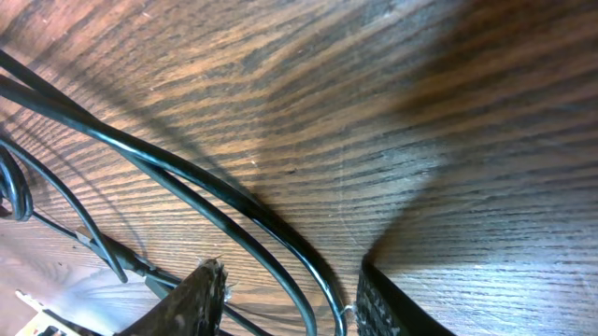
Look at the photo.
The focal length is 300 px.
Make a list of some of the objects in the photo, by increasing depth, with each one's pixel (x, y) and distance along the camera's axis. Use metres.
1. black cable: [48, 101], 0.083 m
2. black cable: [44, 89], 0.089 m

